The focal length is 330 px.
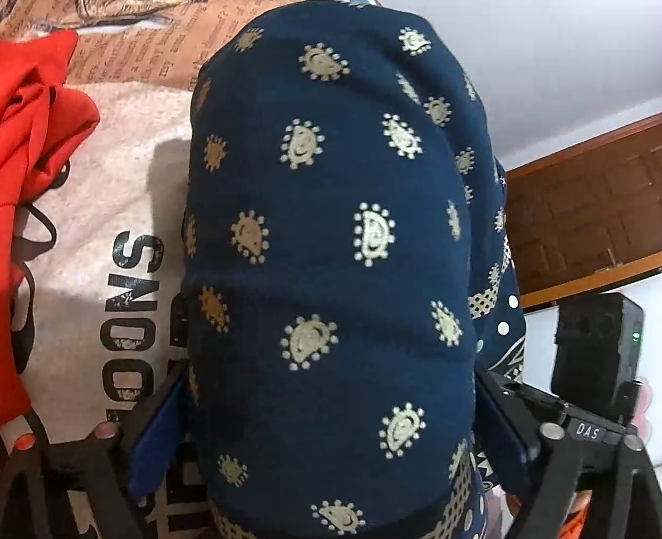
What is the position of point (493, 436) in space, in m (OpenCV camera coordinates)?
(0.049, 0.051, 0.081)

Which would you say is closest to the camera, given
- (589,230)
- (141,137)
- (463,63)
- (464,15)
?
(141,137)

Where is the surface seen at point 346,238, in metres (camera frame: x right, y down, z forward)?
(0.003, -0.007, 0.070)

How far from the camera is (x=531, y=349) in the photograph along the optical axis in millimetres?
1032

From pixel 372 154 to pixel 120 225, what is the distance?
107 millimetres

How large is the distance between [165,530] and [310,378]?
0.104 meters

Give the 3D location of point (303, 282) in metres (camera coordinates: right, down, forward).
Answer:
(-0.006, 0.003, 0.068)

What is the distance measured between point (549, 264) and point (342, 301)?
6.263 ft

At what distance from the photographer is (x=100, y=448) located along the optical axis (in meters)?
0.058

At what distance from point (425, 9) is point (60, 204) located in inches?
52.56

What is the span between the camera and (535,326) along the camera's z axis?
104.4 centimetres

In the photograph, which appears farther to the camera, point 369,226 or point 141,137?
point 141,137

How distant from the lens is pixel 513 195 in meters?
1.764

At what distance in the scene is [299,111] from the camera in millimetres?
72

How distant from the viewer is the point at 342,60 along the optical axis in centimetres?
7.2

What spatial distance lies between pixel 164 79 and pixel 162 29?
0.177ft

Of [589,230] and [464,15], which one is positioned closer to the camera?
[464,15]

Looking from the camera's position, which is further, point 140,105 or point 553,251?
point 553,251

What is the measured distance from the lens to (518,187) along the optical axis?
1748 millimetres

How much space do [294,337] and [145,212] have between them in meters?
0.099

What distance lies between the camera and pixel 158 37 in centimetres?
16.0

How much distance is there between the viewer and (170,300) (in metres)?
0.118

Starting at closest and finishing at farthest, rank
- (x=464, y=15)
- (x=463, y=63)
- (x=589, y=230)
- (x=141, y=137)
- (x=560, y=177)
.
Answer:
1. (x=141, y=137)
2. (x=464, y=15)
3. (x=463, y=63)
4. (x=589, y=230)
5. (x=560, y=177)
